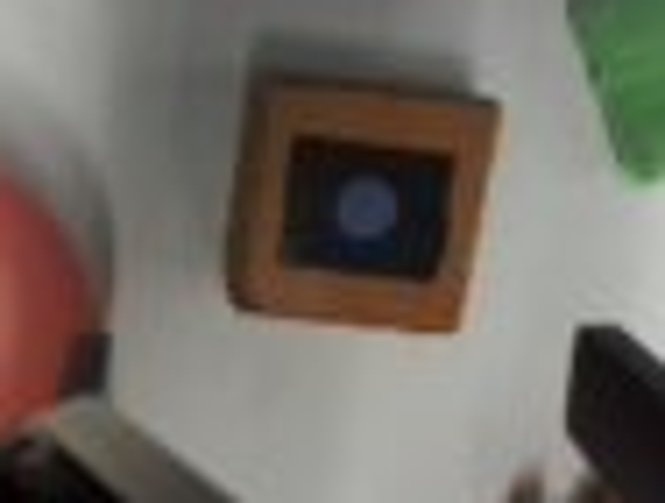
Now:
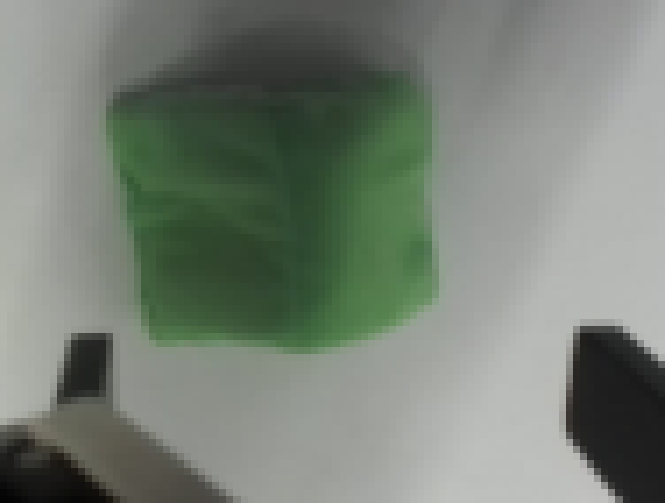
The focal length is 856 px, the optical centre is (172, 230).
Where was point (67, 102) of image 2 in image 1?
[530, 8]
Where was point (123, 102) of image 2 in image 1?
out of view
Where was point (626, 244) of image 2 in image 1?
out of view
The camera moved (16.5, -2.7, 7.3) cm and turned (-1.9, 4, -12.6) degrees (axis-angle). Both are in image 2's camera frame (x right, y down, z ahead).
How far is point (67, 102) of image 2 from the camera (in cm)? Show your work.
Match in image 1: (530, 8)
Lens distortion: small
With the camera's turn undone = (530, 8) rotated by (1.9, -4, 12.6) degrees = (506, 60)
Shift in x = 506 - 67 = 439 px
Pixels from centre = 506 - 172 = 334 px
Depth = (focal length * move right - pixels from centre * move ahead) / shift = (856 * 16.5 - 334 * 7.3) / 439 = (14124 - 2438.2) / 439 = 11685.8 / 439 = 26.6 cm
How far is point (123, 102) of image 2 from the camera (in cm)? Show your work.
Match in image 1: out of view, so can't triangulate
Depth: about 26.0 cm
